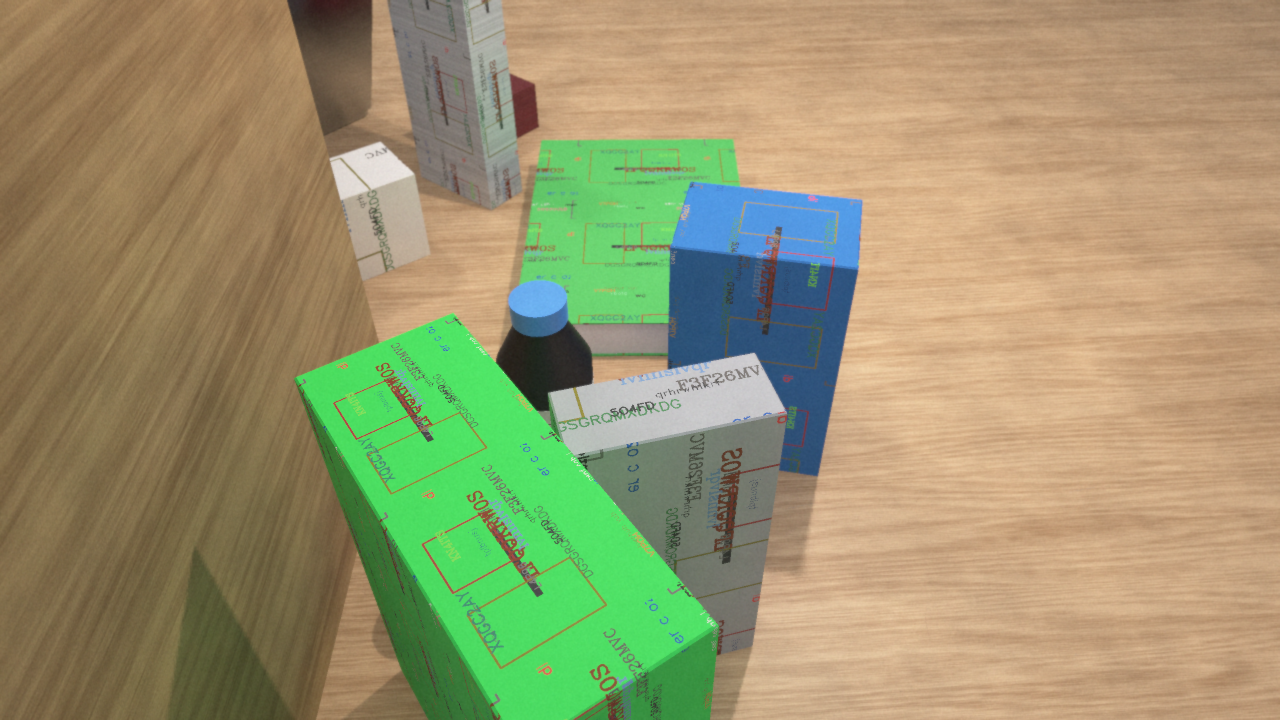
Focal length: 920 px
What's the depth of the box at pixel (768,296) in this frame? 47.5 cm
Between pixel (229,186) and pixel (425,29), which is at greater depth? Pixel (425,29)
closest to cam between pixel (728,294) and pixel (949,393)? Pixel (728,294)
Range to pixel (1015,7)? 108.1 cm
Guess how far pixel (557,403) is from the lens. 36.2 cm
